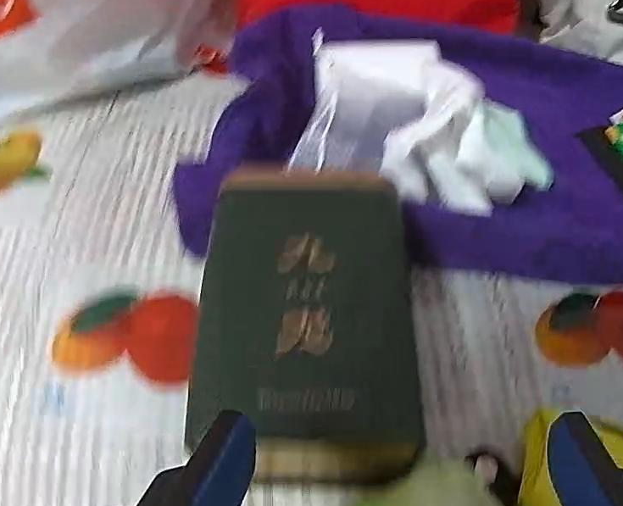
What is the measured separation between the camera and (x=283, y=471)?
0.182 m

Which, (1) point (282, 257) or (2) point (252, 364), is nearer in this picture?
(2) point (252, 364)

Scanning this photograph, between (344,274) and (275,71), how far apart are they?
0.184 m

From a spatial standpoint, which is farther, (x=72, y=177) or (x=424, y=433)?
(x=72, y=177)

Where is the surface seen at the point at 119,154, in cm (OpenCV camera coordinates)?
(-12.8, -6.5, 32.3)

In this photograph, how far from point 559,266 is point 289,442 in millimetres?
179

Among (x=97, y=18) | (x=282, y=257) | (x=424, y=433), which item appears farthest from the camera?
(x=97, y=18)

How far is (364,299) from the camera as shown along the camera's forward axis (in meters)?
0.183

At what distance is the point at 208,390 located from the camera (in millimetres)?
163

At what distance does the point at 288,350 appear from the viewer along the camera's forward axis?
0.171 meters

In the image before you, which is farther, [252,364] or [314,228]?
[314,228]

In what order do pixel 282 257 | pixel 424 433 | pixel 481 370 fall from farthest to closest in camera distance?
pixel 481 370 > pixel 282 257 > pixel 424 433

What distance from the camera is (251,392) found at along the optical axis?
16.2 centimetres

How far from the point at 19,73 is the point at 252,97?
0.573 ft

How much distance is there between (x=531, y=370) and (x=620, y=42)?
30.9 cm

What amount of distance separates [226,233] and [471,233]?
120 millimetres

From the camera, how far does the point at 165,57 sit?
0.349 meters

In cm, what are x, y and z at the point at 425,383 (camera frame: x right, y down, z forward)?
(5.1, 6.0, 22.9)

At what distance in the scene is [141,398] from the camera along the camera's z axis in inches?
8.81

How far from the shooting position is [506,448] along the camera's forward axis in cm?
20.8

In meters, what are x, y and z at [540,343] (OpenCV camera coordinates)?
(0.115, 0.046, 0.241)

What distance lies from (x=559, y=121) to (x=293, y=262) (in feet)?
0.882

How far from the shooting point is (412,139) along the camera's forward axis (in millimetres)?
244
